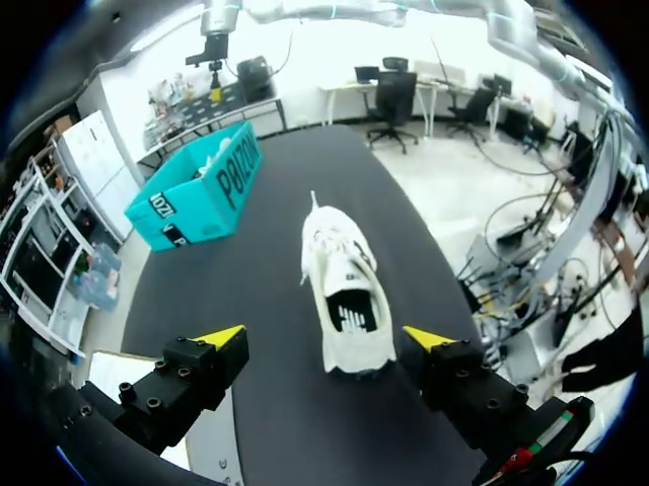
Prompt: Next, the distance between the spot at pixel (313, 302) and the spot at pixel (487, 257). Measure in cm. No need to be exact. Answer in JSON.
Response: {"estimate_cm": 95}

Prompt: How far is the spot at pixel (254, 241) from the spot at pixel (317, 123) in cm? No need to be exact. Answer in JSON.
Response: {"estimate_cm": 294}

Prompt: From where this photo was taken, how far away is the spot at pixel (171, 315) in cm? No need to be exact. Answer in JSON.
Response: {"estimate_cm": 33}

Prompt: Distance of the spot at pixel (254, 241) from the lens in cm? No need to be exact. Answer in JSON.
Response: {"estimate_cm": 43}

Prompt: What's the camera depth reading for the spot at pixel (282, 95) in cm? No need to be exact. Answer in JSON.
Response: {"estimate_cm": 233}

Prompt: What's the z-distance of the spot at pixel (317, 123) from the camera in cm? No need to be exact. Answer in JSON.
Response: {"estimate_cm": 274}

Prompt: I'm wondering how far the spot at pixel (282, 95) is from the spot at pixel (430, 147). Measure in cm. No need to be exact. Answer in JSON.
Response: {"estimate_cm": 206}

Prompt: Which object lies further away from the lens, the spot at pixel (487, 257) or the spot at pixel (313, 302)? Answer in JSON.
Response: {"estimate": "spot at pixel (487, 257)"}

